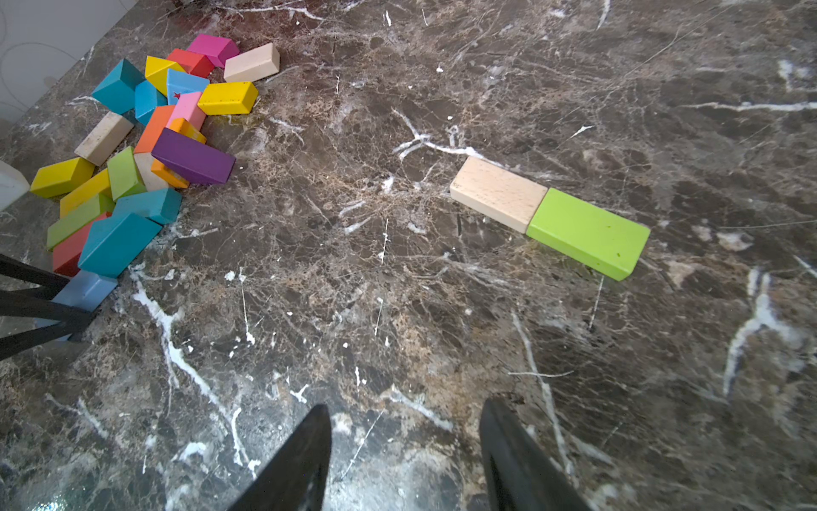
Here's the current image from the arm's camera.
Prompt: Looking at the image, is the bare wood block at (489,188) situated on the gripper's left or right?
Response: right

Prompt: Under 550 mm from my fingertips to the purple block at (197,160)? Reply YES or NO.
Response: YES

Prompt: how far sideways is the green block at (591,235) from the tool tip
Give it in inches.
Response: right 4.3 in

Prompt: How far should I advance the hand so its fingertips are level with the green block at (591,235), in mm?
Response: 96 mm

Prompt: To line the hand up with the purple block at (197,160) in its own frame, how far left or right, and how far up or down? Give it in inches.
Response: left 7.8 in, up 1.6 in

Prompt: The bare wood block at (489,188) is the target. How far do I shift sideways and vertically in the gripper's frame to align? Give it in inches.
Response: right 2.2 in, up 1.5 in

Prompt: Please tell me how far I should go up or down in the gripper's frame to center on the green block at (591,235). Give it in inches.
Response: up 0.8 in

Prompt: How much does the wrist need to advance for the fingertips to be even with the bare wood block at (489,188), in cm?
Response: 13.3 cm

